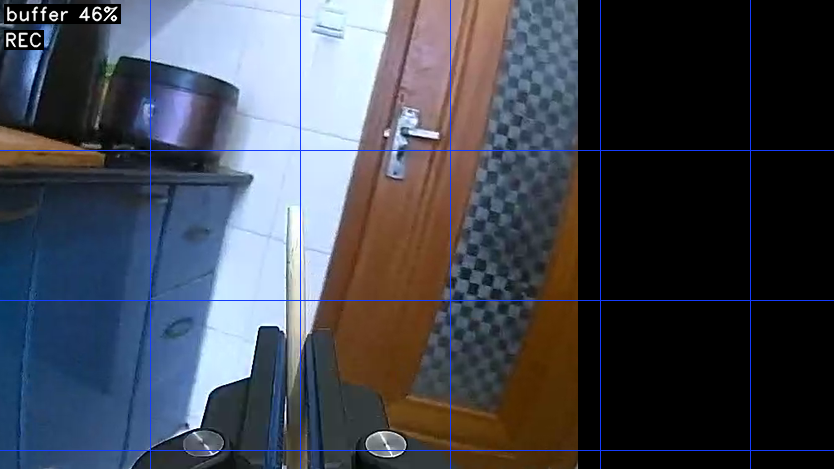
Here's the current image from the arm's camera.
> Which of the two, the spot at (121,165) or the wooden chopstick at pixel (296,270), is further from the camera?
the spot at (121,165)
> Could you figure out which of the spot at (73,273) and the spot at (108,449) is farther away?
the spot at (108,449)
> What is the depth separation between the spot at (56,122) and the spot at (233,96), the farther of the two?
34.3 centimeters
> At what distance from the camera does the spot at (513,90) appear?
117.2 centimeters
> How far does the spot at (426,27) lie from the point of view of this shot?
119.1 centimeters
